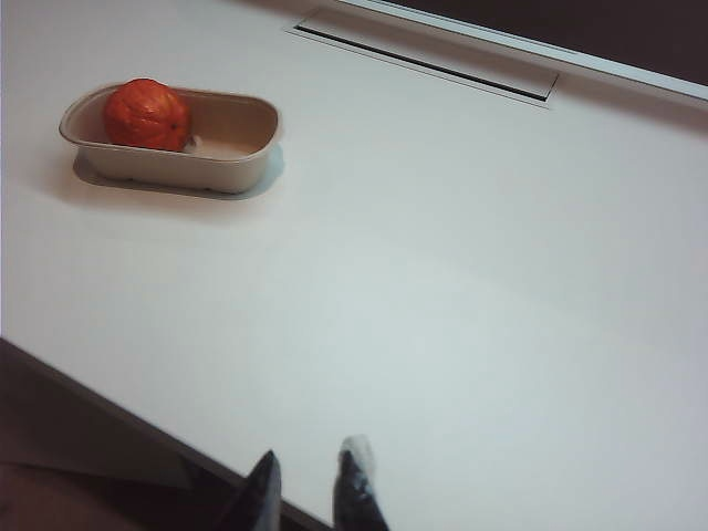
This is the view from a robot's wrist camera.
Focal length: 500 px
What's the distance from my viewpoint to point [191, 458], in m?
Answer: roughly 0.303 m
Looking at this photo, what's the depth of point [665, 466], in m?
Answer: roughly 0.317 m
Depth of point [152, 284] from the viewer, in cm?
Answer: roughly 38.4 cm
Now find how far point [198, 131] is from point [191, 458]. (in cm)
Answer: roughly 33.3 cm
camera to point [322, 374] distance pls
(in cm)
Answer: roughly 34.2 cm
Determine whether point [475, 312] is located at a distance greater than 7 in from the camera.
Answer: yes
